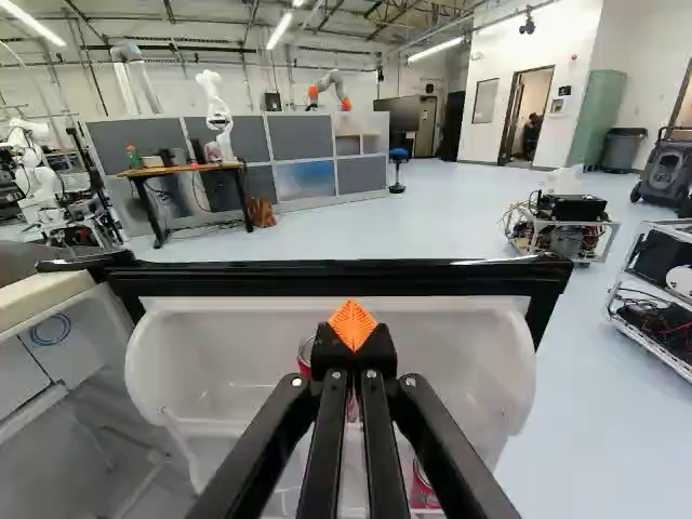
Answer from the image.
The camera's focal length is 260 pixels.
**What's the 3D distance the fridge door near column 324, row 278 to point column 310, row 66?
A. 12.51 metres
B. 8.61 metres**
B

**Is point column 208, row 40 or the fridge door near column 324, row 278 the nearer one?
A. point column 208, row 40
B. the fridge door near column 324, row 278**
B

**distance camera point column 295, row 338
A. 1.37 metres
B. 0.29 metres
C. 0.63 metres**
B

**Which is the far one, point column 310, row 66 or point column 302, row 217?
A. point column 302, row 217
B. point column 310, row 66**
B

